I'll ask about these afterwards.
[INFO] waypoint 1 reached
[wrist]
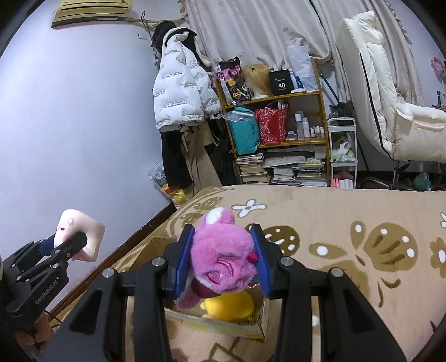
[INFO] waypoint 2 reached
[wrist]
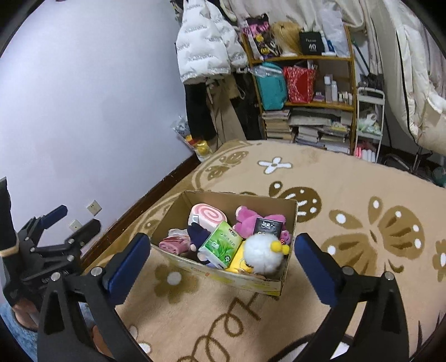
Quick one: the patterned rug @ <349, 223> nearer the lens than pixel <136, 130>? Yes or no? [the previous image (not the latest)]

yes

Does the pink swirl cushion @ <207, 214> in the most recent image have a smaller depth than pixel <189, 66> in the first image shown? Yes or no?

yes

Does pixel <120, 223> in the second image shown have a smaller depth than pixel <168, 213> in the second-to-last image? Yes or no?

yes

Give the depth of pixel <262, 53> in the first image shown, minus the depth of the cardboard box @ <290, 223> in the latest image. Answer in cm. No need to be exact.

68

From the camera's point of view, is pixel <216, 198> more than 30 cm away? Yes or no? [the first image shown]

yes

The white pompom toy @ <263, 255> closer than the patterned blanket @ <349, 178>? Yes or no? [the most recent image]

yes

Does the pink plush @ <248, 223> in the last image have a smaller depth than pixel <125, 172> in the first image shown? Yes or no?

yes

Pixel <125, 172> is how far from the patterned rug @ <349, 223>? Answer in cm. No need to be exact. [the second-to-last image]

134

